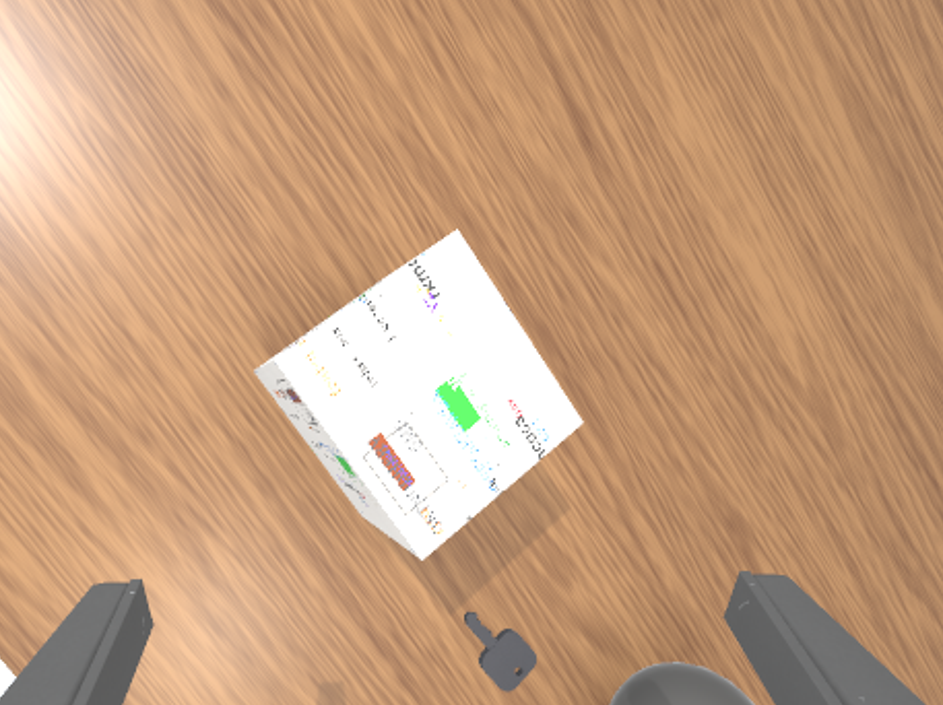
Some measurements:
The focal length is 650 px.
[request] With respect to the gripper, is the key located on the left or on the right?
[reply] right
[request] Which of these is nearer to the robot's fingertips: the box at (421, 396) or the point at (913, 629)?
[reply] box
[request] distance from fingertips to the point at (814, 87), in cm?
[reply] 36.4
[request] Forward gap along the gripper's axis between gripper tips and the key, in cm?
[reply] 10.8
